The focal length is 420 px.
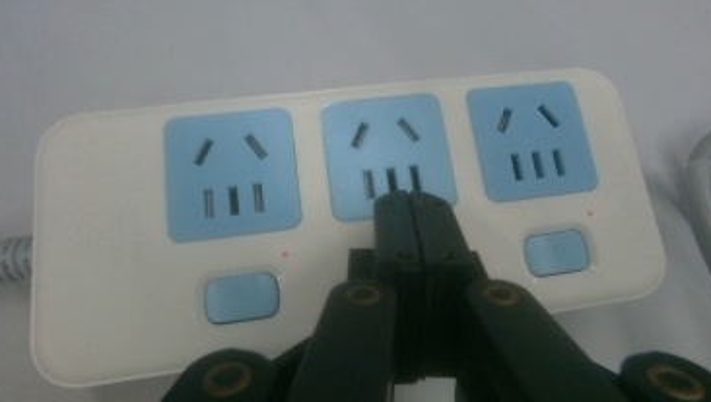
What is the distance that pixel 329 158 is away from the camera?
11.4cm

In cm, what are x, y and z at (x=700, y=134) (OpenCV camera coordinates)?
(13.3, -2.5, 15.7)

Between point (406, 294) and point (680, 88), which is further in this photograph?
point (680, 88)

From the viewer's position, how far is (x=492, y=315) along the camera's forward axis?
2.61 inches

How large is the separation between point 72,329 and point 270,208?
54mm

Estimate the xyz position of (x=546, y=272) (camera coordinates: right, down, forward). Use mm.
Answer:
(52, 19, 111)

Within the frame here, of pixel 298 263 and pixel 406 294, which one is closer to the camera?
pixel 406 294

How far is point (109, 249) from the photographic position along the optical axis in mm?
106

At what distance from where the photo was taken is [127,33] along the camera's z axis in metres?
0.152

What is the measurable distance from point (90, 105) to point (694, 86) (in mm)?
225

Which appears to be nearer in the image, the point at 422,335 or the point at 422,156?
the point at 422,335

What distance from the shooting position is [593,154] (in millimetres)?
119

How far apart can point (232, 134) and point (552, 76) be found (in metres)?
0.095

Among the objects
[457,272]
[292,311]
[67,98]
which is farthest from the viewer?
[67,98]

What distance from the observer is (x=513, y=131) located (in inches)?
4.70

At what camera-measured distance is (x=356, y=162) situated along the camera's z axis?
11.5 centimetres

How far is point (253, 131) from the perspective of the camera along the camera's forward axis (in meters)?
0.115

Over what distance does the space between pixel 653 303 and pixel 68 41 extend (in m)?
0.222

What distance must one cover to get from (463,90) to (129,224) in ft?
0.319

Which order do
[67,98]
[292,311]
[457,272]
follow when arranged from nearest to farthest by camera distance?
[457,272] → [292,311] → [67,98]

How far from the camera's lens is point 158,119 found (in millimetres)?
114

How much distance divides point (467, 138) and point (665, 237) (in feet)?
0.293

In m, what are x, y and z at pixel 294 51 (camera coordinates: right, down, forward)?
(-0.022, -0.054, 0.154)
